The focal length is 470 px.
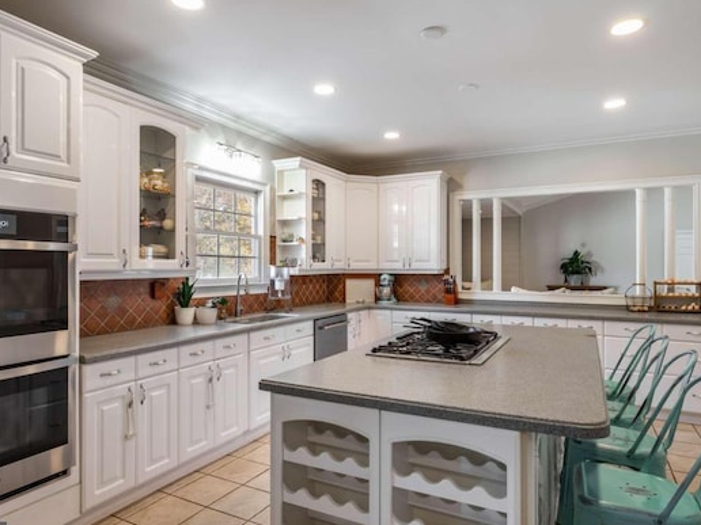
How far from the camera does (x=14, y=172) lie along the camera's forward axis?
2.06m

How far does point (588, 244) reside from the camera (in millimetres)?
5549

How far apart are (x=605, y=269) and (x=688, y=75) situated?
2.93m

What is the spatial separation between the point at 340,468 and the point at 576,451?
3.80 feet

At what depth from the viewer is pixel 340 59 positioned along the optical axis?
2.98 m

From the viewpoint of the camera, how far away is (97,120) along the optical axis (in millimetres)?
2726

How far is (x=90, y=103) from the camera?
269cm

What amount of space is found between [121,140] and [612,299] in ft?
15.0

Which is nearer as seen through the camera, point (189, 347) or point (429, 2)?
point (429, 2)

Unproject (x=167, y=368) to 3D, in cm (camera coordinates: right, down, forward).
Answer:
(-108, 63, 281)

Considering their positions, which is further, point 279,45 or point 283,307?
point 283,307

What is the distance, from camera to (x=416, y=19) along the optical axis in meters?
2.50

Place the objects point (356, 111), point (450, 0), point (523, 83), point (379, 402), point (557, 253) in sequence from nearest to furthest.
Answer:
point (379, 402)
point (450, 0)
point (523, 83)
point (356, 111)
point (557, 253)

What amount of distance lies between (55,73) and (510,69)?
264 centimetres

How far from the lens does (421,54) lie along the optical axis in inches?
114

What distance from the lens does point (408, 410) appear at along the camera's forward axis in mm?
1470

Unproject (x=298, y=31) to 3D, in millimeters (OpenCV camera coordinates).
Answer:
(-292, -1292, 2640)

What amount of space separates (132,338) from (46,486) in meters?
0.89

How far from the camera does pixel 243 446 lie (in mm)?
3529

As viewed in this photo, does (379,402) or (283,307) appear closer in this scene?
(379,402)

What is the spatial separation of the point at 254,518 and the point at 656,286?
4140 mm

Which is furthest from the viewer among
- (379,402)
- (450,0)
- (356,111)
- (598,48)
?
(356,111)

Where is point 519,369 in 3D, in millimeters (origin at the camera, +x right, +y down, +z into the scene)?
(706, 448, 1962)
